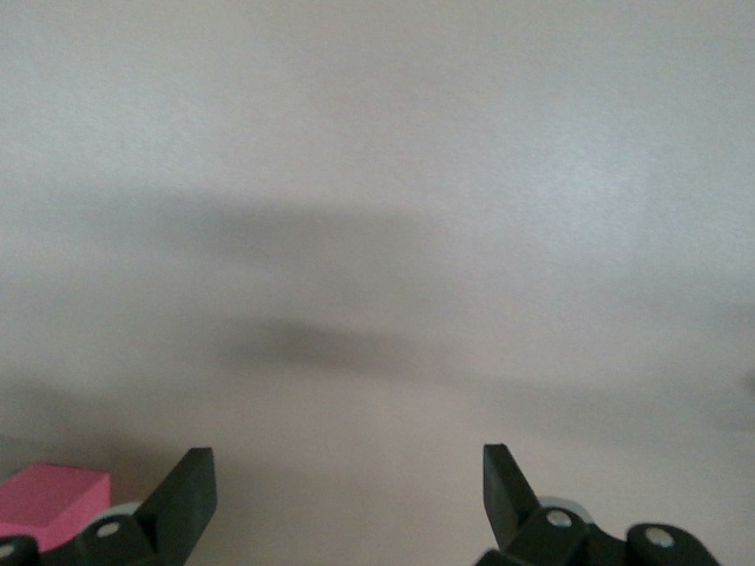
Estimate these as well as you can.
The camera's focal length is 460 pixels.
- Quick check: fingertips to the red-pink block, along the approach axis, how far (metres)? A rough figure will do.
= 0.13
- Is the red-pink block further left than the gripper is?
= yes
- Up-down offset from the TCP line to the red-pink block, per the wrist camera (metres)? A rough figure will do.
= down by 0.10
